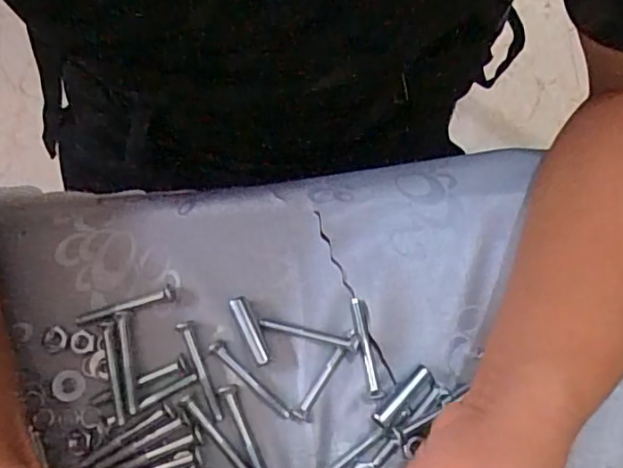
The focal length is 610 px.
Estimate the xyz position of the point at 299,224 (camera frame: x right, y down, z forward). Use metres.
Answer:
(-0.007, -0.006, 0.360)

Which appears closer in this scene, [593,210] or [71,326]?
[593,210]

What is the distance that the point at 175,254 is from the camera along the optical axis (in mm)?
354

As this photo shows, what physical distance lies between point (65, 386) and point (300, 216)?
0.160 m

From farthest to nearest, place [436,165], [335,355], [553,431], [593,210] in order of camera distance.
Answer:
[436,165]
[335,355]
[593,210]
[553,431]

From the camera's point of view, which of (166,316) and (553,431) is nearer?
(553,431)

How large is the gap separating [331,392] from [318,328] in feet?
0.117

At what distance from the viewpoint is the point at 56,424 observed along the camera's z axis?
1.071 feet

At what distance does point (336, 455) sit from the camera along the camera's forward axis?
0.323 m

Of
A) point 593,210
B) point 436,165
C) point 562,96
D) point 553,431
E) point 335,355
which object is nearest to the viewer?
point 553,431

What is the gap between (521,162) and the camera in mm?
376

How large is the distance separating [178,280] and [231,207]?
0.176 feet

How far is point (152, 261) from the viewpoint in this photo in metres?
0.353

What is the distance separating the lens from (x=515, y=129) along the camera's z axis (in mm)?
1208

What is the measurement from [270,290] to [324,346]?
0.142 feet

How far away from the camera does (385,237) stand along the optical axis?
14.06 inches

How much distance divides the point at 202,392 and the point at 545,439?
176mm

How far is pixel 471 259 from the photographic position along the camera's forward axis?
0.352 metres

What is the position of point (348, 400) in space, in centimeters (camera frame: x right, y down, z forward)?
(2.0, 9.1, 33.2)

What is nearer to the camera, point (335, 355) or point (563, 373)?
point (563, 373)

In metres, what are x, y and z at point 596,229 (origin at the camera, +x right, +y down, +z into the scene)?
(0.135, -0.002, 0.288)

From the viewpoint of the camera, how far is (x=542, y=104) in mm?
1206
